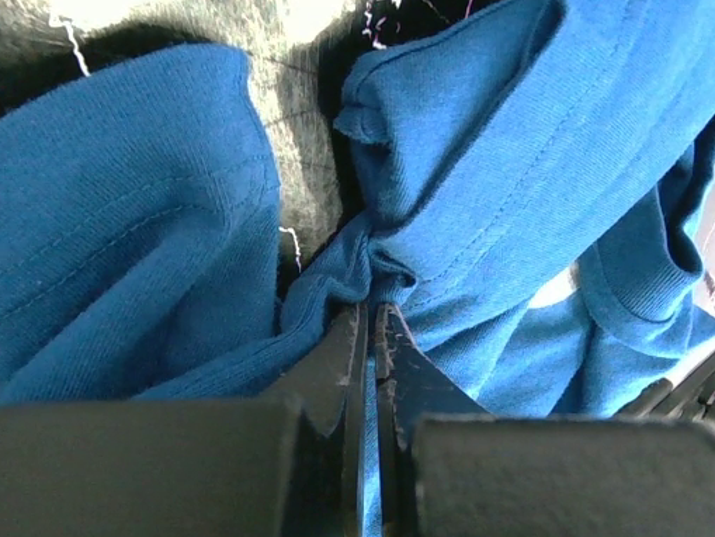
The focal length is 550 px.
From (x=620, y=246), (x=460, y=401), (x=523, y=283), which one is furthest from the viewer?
(x=620, y=246)

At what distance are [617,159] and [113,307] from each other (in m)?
0.117

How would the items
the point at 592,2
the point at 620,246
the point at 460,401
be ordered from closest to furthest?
the point at 460,401
the point at 592,2
the point at 620,246

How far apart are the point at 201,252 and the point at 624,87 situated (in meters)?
0.097

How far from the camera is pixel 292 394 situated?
85 mm

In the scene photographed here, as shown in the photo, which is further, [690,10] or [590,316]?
[590,316]

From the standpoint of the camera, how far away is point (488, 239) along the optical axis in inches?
5.10

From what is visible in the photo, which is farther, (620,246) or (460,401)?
(620,246)

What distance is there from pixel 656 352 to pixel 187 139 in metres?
0.165

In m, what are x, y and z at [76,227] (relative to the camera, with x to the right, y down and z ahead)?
(-0.045, -0.007, 0.089)

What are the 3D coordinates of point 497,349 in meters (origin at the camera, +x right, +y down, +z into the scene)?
(0.041, 0.023, 0.159)

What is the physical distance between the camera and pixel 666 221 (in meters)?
0.173

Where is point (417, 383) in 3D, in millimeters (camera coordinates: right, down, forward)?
(10, 19, 90)

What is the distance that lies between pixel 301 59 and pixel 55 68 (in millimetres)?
45

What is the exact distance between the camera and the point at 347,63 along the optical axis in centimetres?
11.8

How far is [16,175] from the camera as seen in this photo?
0.082m

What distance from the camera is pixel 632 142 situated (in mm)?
131

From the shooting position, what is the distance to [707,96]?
143 mm

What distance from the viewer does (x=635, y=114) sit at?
12.5 cm

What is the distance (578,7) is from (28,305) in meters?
0.113

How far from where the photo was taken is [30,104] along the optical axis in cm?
7.9

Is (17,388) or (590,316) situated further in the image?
(590,316)

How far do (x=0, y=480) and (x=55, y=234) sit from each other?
0.064m
